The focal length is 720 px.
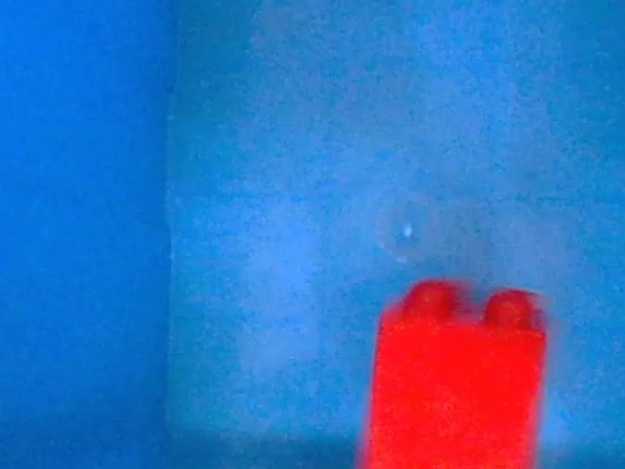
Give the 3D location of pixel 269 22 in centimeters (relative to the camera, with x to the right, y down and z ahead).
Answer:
(-1.1, -5.6, 19.4)

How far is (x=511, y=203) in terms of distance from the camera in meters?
0.184

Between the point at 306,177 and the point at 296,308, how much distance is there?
34 mm

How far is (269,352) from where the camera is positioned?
188mm

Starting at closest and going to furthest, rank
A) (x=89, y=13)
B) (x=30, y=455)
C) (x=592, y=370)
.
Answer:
(x=30, y=455) < (x=89, y=13) < (x=592, y=370)

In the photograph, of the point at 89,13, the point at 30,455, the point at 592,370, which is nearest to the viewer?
the point at 30,455

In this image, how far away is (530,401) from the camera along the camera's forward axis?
14.2 cm

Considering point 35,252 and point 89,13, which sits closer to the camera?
point 35,252

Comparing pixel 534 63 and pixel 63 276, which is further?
pixel 534 63

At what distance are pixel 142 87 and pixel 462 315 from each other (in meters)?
0.097

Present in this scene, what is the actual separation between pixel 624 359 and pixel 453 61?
3.45 inches

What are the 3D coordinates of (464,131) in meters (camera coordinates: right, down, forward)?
(0.039, -0.026, 0.187)

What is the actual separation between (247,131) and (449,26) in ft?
0.194

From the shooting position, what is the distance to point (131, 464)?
16.4cm

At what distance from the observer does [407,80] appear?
0.190 metres

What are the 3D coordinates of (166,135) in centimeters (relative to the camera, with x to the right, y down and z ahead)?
(-3.8, -2.6, 19.2)

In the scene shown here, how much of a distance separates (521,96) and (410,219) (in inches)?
1.66

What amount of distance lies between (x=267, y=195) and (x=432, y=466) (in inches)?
3.23

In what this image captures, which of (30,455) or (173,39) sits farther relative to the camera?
(173,39)

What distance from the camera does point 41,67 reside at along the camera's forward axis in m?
0.127

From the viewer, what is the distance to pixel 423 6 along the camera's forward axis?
190 mm

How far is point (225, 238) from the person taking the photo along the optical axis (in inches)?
7.52

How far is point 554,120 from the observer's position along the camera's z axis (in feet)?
0.605
